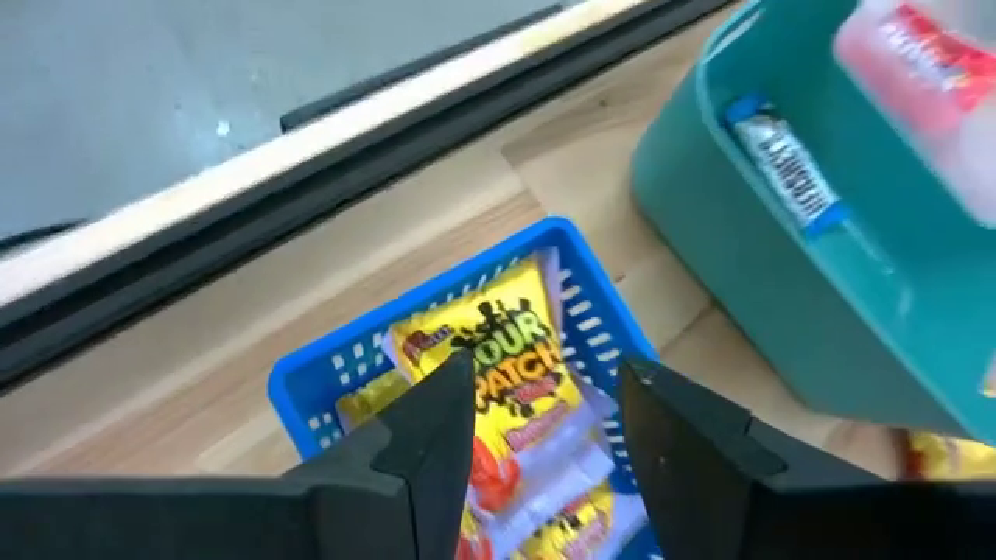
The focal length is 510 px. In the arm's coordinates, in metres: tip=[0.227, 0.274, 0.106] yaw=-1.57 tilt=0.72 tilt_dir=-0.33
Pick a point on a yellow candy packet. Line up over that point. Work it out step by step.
Yellow candy packet: at (589, 531)
Going straight down, the gripper lands at: (483, 400)
Offset right in the image ≈ 0.046 m
Offset up in the image ≈ -0.044 m
Image right, in the arm's axes = (cos(yaw), sin(yaw)) = (cos(-1.57), sin(-1.57)) = (0.001, -1.000)
Image up, in the arm's axes = (-sin(yaw), cos(yaw)) = (1.000, 0.001)
Move = offset right × image right + offset up × image up = 0.046 × (0.001, -1.000) + (-0.044) × (1.000, 0.001) = (-0.044, -0.046) m
Target = tip + move = (0.227, 0.274) + (-0.044, -0.046) = (0.183, 0.228) m
Distance to move = √((-0.044)² + (-0.046)²) = 0.064 m
Lined up already (within 0.02 m)? 0.064 ≥ 0.02, so no
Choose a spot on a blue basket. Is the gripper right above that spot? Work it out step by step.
Blue basket: at (333, 366)
Going straight down, the gripper lands at: (483, 400)
Offset right in the image ≈ -0.048 m
Offset up in the image ≈ 0.010 m
Image right, in the arm's axes = (cos(yaw), sin(yaw)) = (cos(-1.57), sin(-1.57)) = (0.001, -1.000)
Image up, in the arm's axes = (-sin(yaw), cos(yaw)) = (1.000, 0.001)
Move = offset right × image right + offset up × image up = -0.048 × (0.001, -1.000) + 0.010 × (1.000, 0.001) = (0.010, 0.048) m
Target = tip + move = (0.227, 0.274) + (0.010, 0.048) = (0.237, 0.322) m
Distance to move = √(0.010² + 0.048²) = 0.049 m
Lined up (within 0.02 m)? 0.049 ≥ 0.02, so no
